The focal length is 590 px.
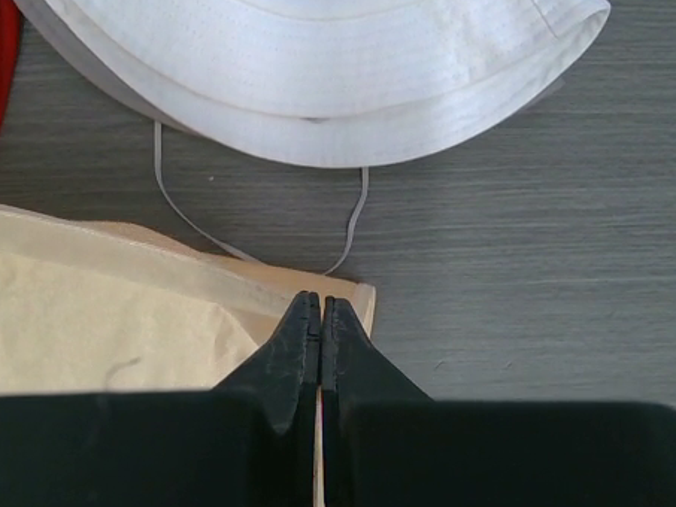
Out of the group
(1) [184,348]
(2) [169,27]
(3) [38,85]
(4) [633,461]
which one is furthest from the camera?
(3) [38,85]

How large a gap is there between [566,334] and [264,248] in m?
0.18

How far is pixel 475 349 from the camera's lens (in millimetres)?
329

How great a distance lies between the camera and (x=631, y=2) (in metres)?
0.34

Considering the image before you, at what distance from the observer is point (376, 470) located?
33 mm

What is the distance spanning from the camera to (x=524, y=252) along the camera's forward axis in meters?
0.33

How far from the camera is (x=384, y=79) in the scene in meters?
0.31

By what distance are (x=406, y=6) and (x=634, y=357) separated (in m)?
0.23

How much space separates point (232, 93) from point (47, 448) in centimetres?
29.5

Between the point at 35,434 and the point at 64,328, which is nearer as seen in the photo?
the point at 35,434

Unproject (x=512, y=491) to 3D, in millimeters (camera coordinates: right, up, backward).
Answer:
(10, -13, -32)

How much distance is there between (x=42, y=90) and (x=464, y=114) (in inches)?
9.21

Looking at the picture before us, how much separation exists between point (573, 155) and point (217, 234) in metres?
0.21

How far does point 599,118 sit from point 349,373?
30.2 cm

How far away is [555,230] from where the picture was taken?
0.33 m

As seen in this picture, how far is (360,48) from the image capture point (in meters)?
0.30

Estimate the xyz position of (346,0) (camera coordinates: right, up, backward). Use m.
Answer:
(0.005, 0.132, -0.302)

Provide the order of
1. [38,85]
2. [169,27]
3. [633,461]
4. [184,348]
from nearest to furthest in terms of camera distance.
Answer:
[633,461]
[184,348]
[169,27]
[38,85]

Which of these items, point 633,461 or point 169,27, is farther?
point 169,27

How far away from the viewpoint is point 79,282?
8.87 inches

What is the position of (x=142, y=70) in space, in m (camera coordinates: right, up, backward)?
(-0.104, 0.097, -0.308)

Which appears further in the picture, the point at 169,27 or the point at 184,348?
the point at 169,27

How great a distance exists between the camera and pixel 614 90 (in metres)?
0.34
